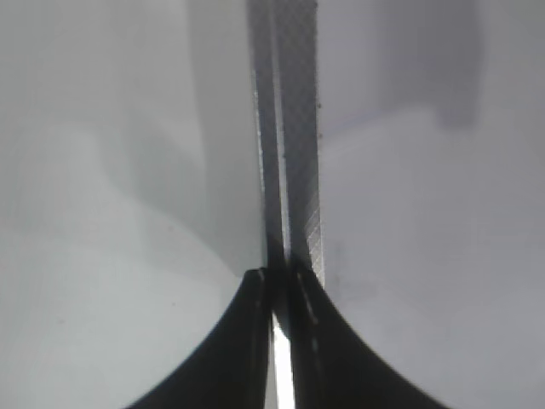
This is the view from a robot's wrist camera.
Query: Pick the farther one: the spot at <186, 63> or the spot at <389, 308>.
Result: The spot at <389, 308> is further away.
Query: What's the range from the camera to the spot at <21, 390>?
Result: Depth: 134 millimeters.
Query: What is the distance between the camera and the spot at <21, 23>?
Result: 106 millimeters from the camera.
Query: How far away does the spot at <137, 146> sit from the point where this was shot?
Result: Depth: 115 millimeters.
